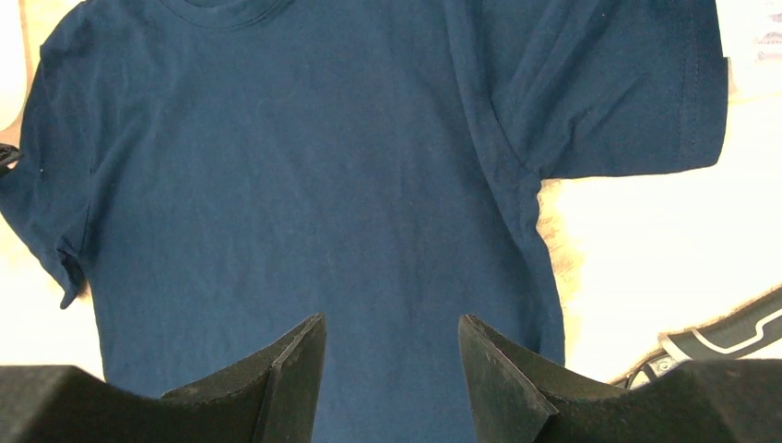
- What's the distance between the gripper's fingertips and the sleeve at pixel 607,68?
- 6.9 inches
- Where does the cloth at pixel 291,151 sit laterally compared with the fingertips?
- 2.9 inches left
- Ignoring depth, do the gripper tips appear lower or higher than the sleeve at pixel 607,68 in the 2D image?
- lower
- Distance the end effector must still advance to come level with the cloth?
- 6.7 inches
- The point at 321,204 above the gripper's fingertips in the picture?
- yes
